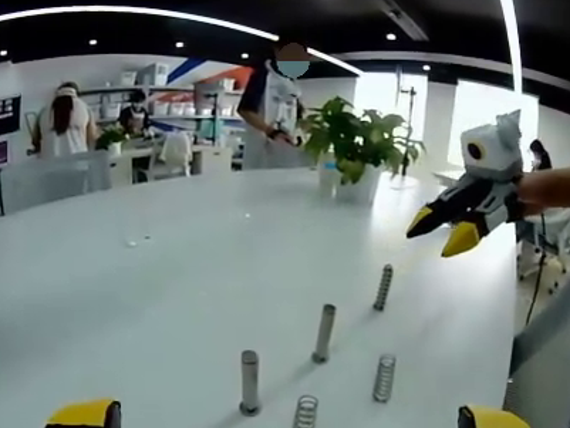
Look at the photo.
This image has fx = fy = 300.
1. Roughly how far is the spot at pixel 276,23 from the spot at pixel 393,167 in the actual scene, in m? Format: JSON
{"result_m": 4.72}
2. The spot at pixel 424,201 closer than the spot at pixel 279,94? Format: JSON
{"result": true}
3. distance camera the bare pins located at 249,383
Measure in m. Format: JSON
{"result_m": 0.18}
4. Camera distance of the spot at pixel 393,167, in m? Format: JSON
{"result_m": 0.90}
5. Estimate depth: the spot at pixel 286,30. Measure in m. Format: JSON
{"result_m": 4.66}
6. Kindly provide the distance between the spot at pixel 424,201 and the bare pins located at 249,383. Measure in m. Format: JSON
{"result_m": 1.14}
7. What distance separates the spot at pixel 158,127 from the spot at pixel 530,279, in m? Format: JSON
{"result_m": 5.54}
